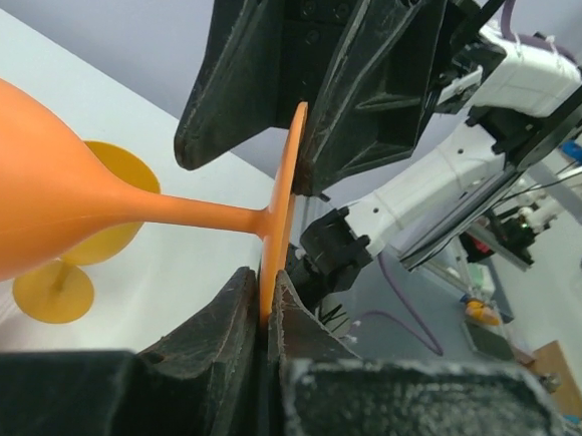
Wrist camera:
Operator: Can you see whether the surface at <538, 106> or the surface at <156, 109> is farther from the camera?
Robot: It would be the surface at <156, 109>.
Operator: Please give distance of the surface at <578, 219> from the surface at <394, 172>.
Robot: About 33.9 cm, straight-line.
Operator: Is the surface at <394, 172> nearer the camera than the surface at <355, 24>, or is it the reverse?
Robot: Should be the surface at <355, 24>.
Operator: Figure out whether the surface at <339, 231> or the surface at <578, 219> is nearer the camera.
Robot: Closer: the surface at <339, 231>
Operator: Does the surface at <127, 88> lie beyond 200 cm of the camera? Return a boolean.
Robot: False
Operator: What's the 3D distance the surface at <339, 231> to the surface at <156, 109>?
Robot: About 42.8 cm, straight-line.
